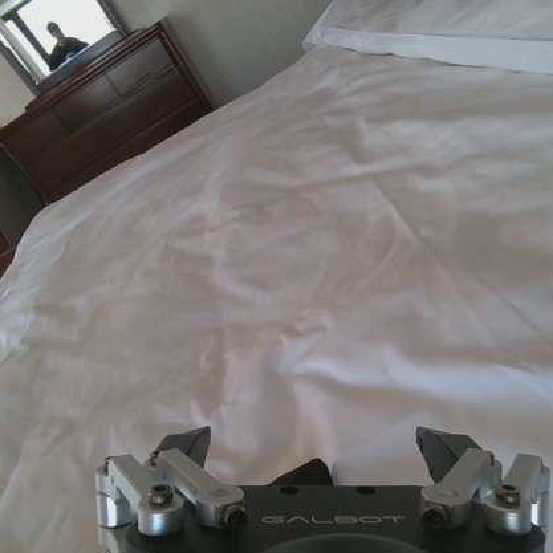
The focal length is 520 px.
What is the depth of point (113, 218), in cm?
116.3
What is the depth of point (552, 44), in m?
0.602
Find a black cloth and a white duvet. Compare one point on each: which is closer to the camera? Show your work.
Black cloth: pixel (73, 45), depth ~ 308.0 cm
White duvet: pixel (385, 245), depth ~ 56.5 cm
Comparison: 56.5 < 308.0
Closer to the camera: white duvet
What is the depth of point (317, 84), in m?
1.143
